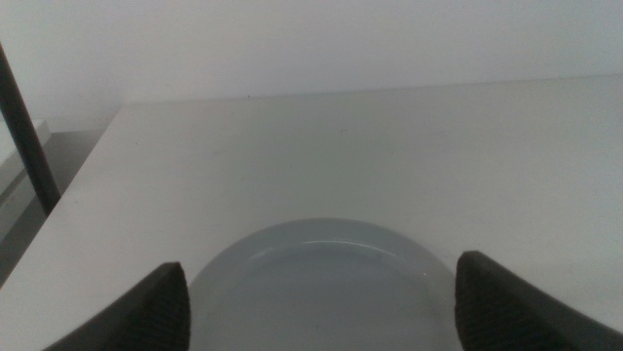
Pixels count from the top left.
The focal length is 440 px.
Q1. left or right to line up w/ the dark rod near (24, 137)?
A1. I'm going with left.

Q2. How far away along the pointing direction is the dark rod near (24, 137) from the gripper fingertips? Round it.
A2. 29 cm or so.

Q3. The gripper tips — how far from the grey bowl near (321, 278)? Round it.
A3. Approximately 21 cm.

